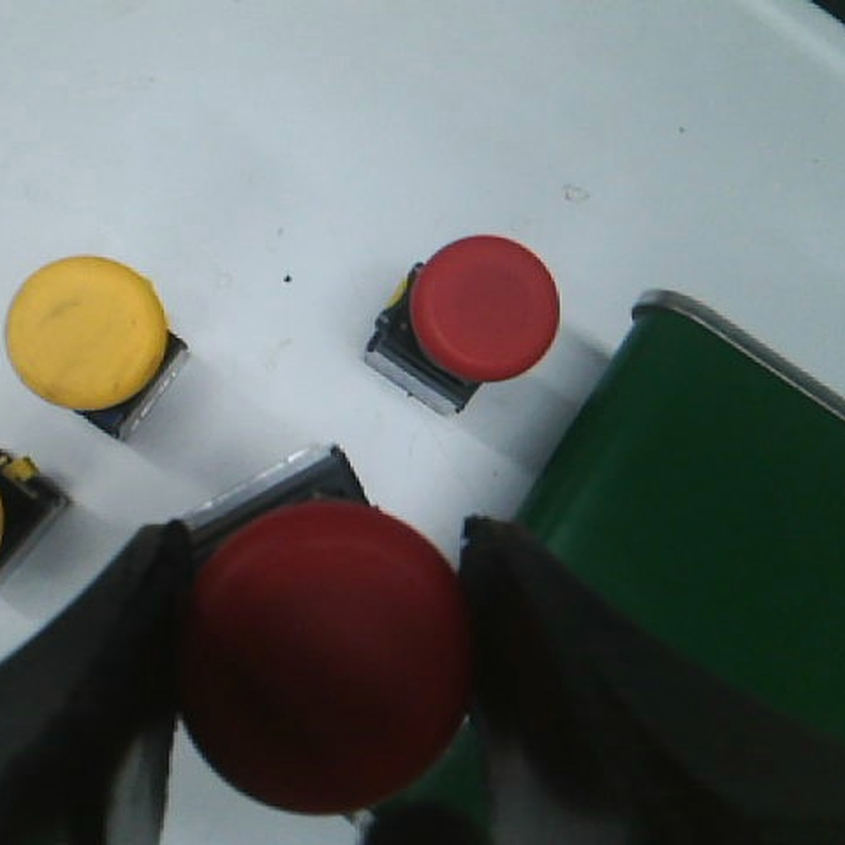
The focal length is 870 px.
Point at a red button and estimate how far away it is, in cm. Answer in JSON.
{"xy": [484, 294], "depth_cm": 22.1}
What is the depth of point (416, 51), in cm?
30.8
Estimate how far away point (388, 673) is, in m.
0.107
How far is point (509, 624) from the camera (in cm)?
9.4
